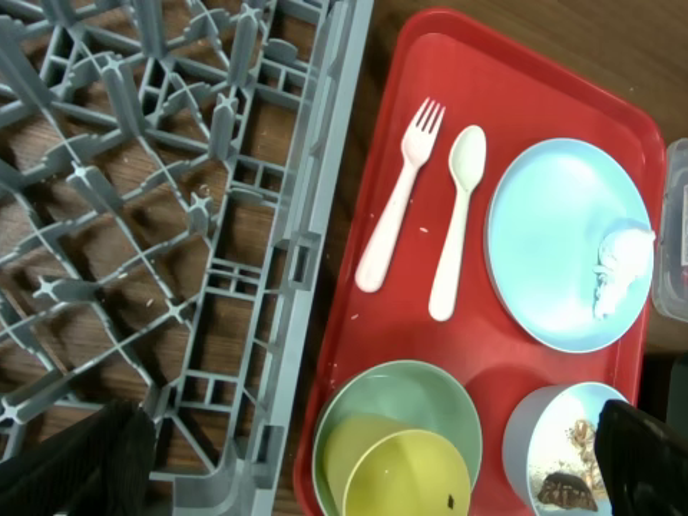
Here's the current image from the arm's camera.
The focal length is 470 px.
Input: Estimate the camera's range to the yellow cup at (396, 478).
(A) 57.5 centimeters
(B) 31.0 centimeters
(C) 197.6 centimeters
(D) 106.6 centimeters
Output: (B)
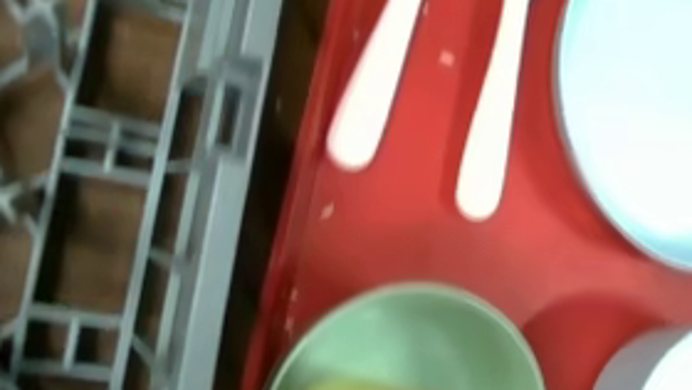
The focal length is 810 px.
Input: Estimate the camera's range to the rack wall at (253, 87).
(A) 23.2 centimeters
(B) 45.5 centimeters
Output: (A)
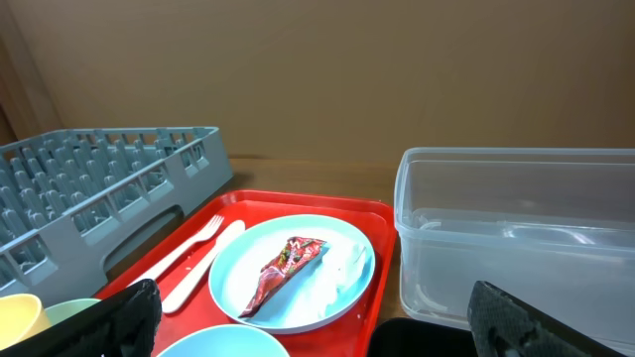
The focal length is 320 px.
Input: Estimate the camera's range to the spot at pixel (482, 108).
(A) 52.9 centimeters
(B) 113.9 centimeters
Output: (A)
